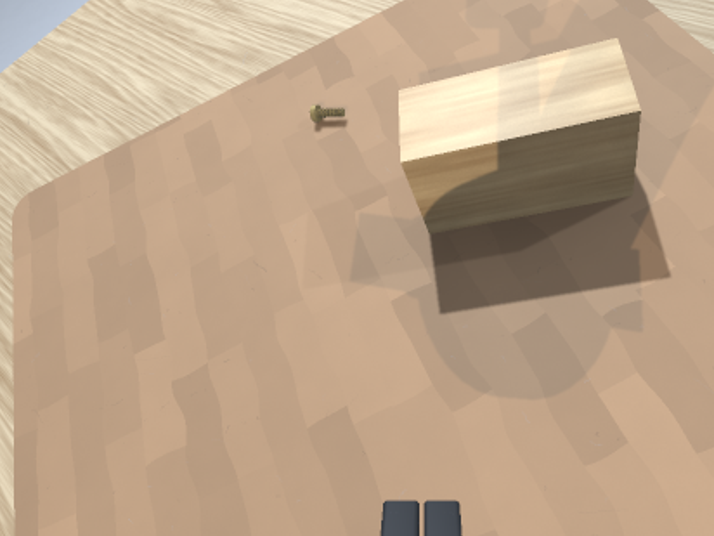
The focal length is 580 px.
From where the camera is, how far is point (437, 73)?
343 mm

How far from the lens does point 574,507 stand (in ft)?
0.632

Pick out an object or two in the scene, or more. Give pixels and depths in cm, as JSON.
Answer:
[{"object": "block", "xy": [520, 137], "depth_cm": 22.9}, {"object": "bolt", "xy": [324, 113], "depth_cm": 34.8}]

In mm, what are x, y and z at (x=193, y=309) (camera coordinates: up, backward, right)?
(-22, -308, -83)

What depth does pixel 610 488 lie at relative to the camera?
0.192 meters

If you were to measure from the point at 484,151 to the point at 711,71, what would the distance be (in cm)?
13.9

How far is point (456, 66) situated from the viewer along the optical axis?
34.1 centimetres

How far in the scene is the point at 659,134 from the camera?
267 mm

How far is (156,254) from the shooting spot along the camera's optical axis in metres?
0.340

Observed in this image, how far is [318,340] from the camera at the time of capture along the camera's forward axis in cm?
27.0

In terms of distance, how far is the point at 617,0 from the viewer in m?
0.326

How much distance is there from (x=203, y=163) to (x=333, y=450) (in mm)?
208

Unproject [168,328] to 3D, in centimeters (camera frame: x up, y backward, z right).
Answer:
(-3.2, -30.6, -9.5)
